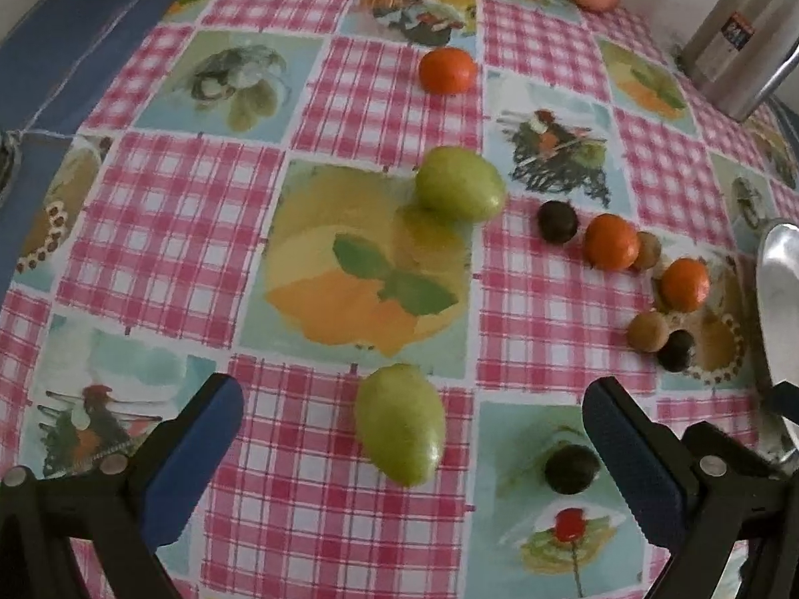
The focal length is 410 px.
- Tell me which way the dark fruit at (574, 465) should move sideways to be centred in the frame.
- Left
- Is the large green fruit at (400, 417) under 6 centimeters wide? Reply YES or NO.
- YES
- Left or right: which way does the large green fruit at (400, 417) travel to reach the dark fruit at (574, 465) in this shot?
- Right
